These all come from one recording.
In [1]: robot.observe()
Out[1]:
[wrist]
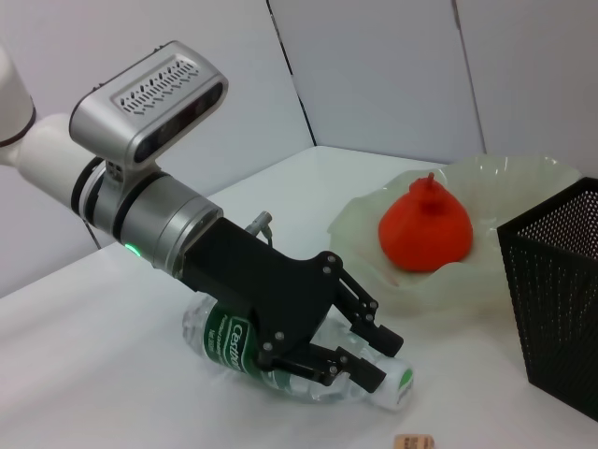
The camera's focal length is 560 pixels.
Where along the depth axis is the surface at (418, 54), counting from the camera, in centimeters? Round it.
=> The surface at (418, 54) sits about 68 cm away.
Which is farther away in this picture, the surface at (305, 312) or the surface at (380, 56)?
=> the surface at (380, 56)
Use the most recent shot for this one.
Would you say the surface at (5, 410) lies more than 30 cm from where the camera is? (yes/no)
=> Yes
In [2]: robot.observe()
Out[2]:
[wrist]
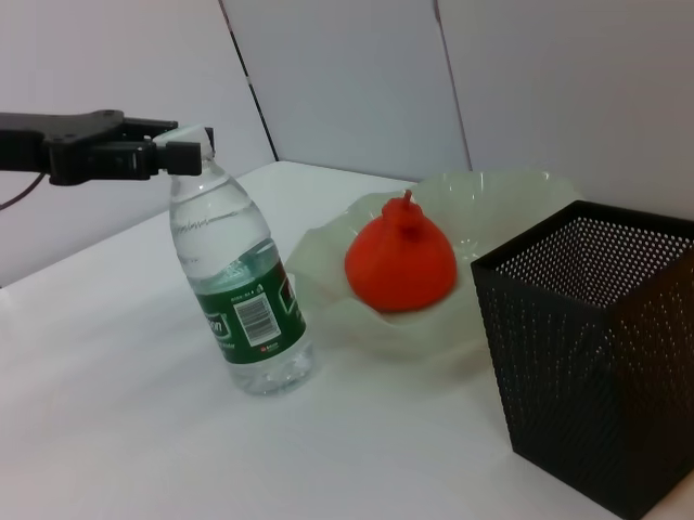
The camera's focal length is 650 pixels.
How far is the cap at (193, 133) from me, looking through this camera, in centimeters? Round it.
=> Around 38 cm.
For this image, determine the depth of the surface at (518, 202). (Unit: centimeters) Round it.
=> Approximately 51 cm.
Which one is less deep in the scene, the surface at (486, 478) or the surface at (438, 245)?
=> the surface at (486, 478)
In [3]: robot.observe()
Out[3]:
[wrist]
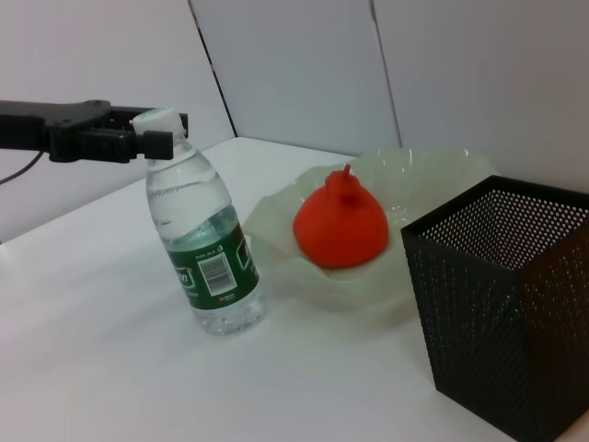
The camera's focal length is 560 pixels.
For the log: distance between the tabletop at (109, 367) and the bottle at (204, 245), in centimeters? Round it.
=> Roughly 14 cm in a straight line.
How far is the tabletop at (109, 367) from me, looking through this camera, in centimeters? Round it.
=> Roughly 45 cm from the viewpoint.
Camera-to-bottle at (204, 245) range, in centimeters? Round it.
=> I'd estimate 41 cm.
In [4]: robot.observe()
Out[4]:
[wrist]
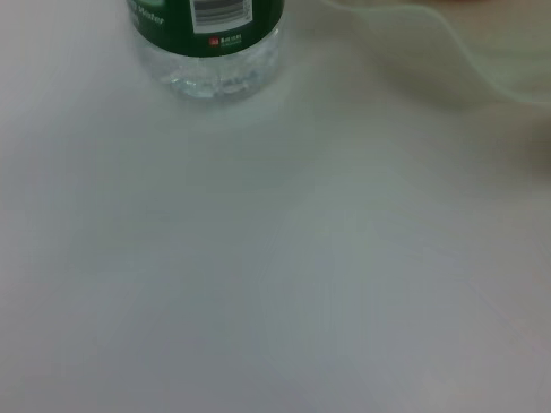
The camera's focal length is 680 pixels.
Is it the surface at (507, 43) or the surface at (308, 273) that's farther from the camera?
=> the surface at (507, 43)
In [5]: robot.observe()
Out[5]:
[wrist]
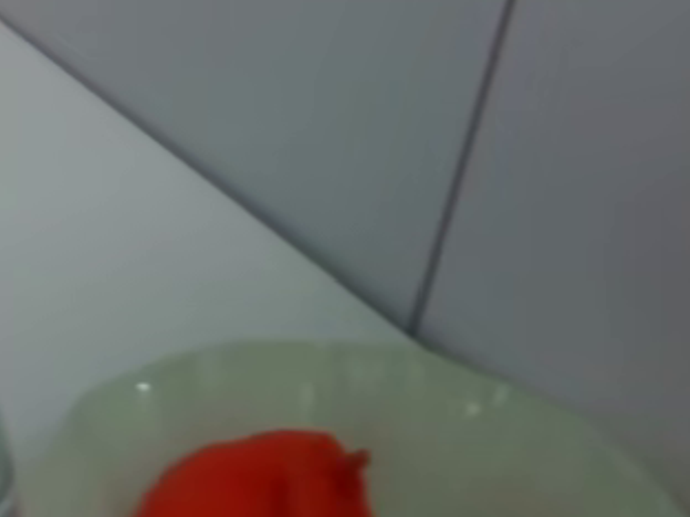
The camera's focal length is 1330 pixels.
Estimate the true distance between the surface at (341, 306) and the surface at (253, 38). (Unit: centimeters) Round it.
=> About 13 cm, straight-line.
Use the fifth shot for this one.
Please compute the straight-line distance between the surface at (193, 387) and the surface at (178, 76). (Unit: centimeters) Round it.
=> That's roughly 26 cm.
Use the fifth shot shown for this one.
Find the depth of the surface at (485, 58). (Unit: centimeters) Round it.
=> The depth is 51 cm.
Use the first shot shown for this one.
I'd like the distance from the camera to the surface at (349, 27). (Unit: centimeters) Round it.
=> Roughly 77 cm from the viewpoint.
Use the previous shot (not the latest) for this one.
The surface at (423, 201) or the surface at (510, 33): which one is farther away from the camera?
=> I'd go with the surface at (510, 33).
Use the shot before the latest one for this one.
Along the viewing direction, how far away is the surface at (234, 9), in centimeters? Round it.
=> Approximately 23 cm.
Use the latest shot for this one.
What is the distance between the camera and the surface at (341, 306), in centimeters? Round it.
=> Estimated at 58 cm.
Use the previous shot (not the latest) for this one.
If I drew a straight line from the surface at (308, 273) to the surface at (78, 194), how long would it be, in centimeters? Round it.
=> ~9 cm
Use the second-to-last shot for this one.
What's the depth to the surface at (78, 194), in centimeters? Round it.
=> Maybe 25 cm.
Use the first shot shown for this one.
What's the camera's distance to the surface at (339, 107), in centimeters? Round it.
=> The depth is 89 cm.
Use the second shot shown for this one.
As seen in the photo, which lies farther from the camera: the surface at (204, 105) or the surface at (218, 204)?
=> The surface at (204, 105) is deeper.
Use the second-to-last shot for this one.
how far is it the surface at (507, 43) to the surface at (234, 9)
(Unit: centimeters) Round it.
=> My estimate is 12 cm.
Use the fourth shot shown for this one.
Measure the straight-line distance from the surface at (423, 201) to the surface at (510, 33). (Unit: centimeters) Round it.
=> Looks like 9 cm.
